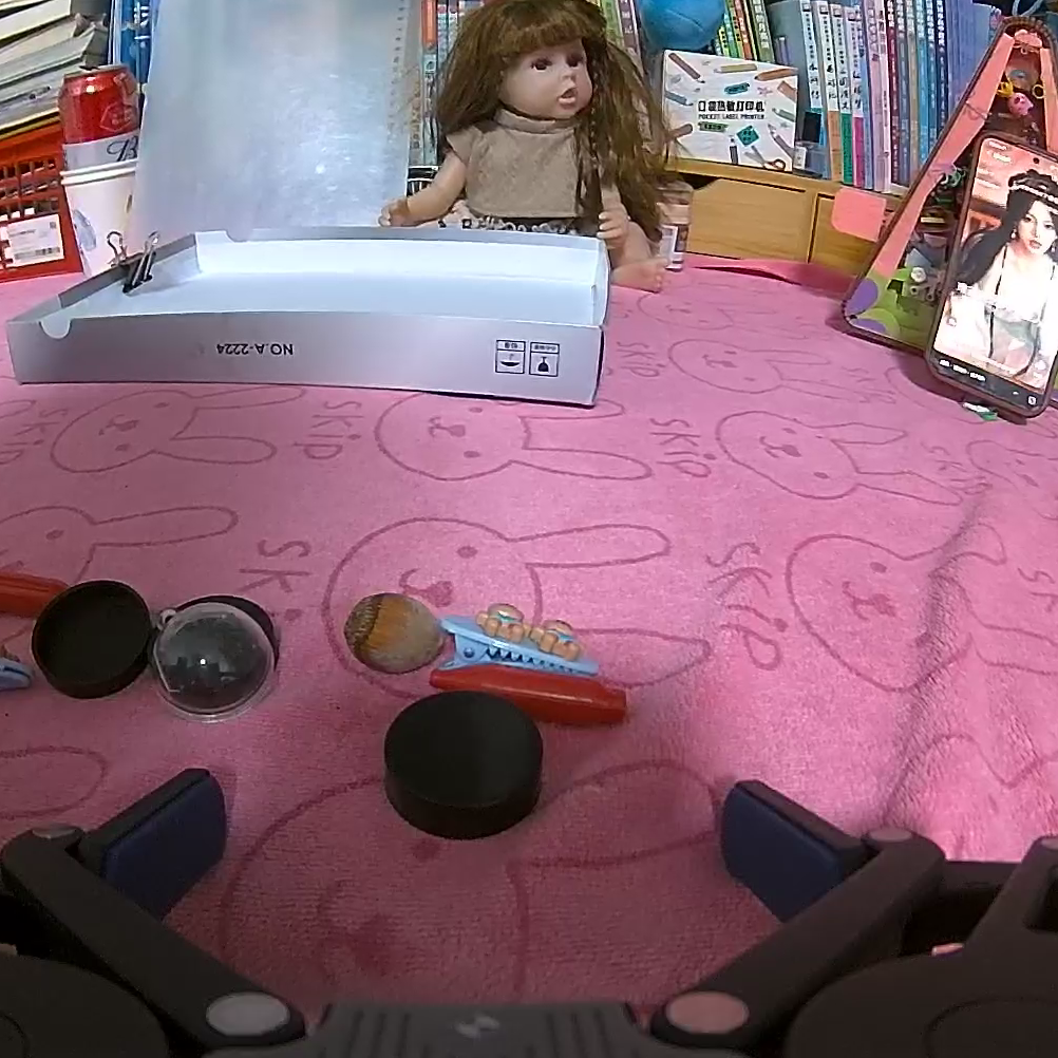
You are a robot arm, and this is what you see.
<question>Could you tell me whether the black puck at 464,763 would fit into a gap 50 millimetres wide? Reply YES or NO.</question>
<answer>YES</answer>
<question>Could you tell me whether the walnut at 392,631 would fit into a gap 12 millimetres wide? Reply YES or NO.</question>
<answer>NO</answer>
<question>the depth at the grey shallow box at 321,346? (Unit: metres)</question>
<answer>approx. 0.325 metres</answer>
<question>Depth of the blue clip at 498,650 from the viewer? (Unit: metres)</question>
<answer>approx. 0.188 metres</answer>
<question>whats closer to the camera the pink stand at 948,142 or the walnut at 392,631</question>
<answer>the walnut</answer>
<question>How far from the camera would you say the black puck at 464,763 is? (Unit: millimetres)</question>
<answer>approx. 158 millimetres</answer>
